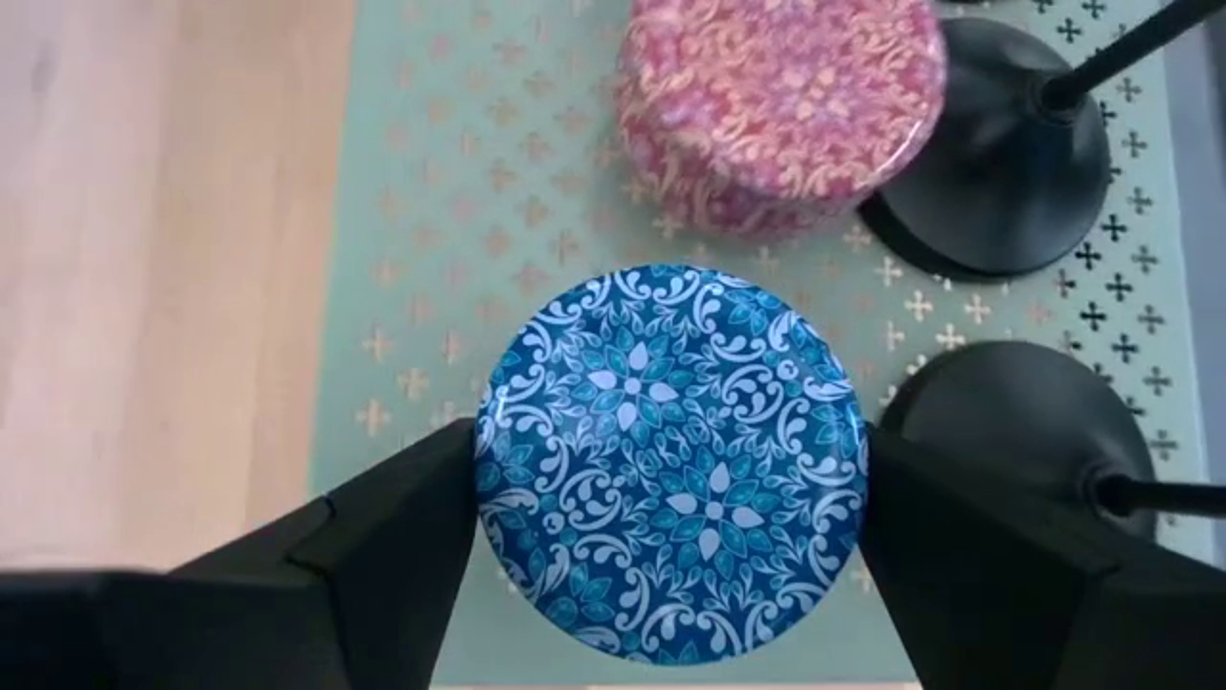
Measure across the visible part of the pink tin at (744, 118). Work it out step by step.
Physical span ≈ 6.0 cm
Edge pixels: (619, 118), (937, 118)
Span in pixels = 937 - 619 = 318 px
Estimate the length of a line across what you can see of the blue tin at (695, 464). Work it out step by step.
Physical span ≈ 5.5 cm
Edge pixels: (476, 464), (866, 464)
Span in pixels = 866 - 476 = 390 px
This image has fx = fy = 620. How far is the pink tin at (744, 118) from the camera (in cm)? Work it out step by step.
Depth = focal length * physical span / span in pixels = 620 * 6.0 / 318 = 11.7 cm
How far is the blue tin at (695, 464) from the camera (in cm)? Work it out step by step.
Depth = focal length * physical span / span in pixels = 620 * 5.5 / 390 = 8.7 cm
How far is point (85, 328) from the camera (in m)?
0.253
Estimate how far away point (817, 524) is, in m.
0.084
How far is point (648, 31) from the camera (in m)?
0.111
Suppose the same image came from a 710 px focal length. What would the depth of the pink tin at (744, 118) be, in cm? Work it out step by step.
Depth = focal length * physical span / span in pixels = 710 * 6.0 / 318 = 13.4 cm
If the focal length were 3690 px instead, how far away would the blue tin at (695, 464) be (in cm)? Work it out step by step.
Depth = focal length * physical span / span in pixels = 3690 * 5.5 / 390 = 52.0 cm
